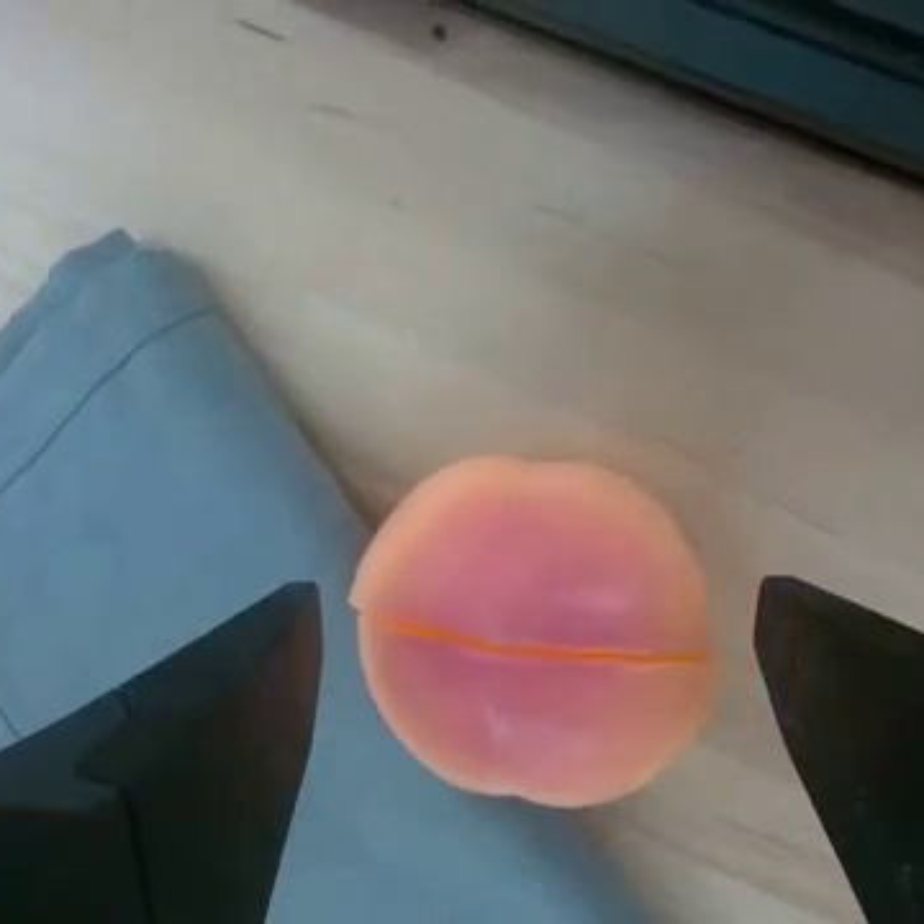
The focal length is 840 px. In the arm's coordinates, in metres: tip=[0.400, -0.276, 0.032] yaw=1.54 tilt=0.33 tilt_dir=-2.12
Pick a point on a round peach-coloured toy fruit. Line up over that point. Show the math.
Round peach-coloured toy fruit: pixel (530, 581)
Going straight down, the gripper lands at: (542, 606)
Offset right in the image ≈ -0.002 m
Offset up in the image ≈ 0.003 m
Image right, in the arm's axes = (cos(yaw), sin(yaw)) = (cos(1.54), sin(1.54)) = (0.031, 1.000)
Image up, in the arm's axes = (-sin(yaw), cos(yaw)) = (-1.000, 0.031)
Move = offset right × image right + offset up × image up = -0.002 × (0.031, 1.000) + 0.003 × (-1.000, 0.031) = (-0.003, -0.002) m
New position = tip + move = (0.400, -0.276) + (-0.003, -0.002) = (0.397, -0.278) m
Length of the move = √((-0.003)² + (-0.002)²) = 0.004 m
Lined up to begin with (within 0.02 m)? 0.004 < 0.02, so yes
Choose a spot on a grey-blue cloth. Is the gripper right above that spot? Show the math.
Grey-blue cloth: pixel (109, 499)
Going straight down, the gripper lands at: (542, 606)
Offset right in the image ≈ -0.084 m
Offset up in the image ≈ 0.003 m
Image right, in the arm's axes = (cos(yaw), sin(yaw)) = (cos(1.54), sin(1.54)) = (0.031, 1.000)
Image up, in the arm's axes = (-sin(yaw), cos(yaw)) = (-1.000, 0.031)
Move = offset right × image right + offset up × image up = -0.084 × (0.031, 1.000) + 0.003 × (-1.000, 0.031) = (-0.006, -0.084) m
New position = tip + move = (0.400, -0.276) + (-0.006, -0.084) = (0.394, -0.360) m
Length of the move = √((-0.006)² + (-0.084)²) = 0.084 m
Lined up (within 0.02 m)? 0.084 ≥ 0.02, so no
